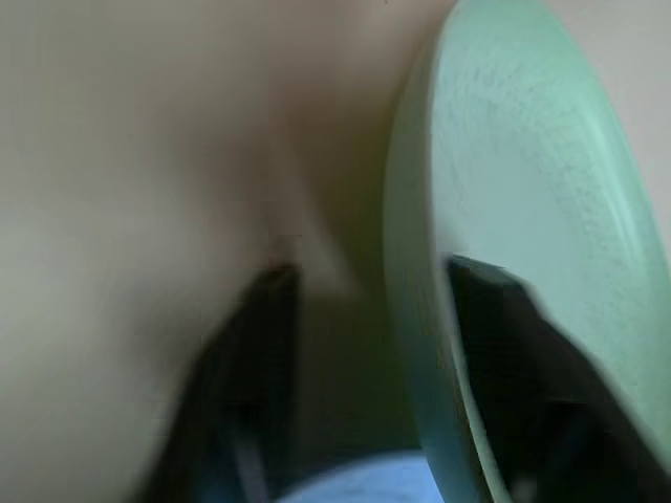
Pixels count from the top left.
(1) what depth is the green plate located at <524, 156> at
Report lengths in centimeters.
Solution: Around 16.9 centimeters.
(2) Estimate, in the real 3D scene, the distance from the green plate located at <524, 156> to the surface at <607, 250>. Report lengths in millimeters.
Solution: My estimate is 68 millimeters.
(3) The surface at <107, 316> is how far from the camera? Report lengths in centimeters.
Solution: It's 9.3 centimeters away.
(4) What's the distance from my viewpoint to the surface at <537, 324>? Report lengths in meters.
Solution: About 0.072 meters.
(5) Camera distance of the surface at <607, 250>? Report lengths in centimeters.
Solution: 19.3 centimeters, roughly.
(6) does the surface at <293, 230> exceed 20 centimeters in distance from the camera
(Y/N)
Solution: N.
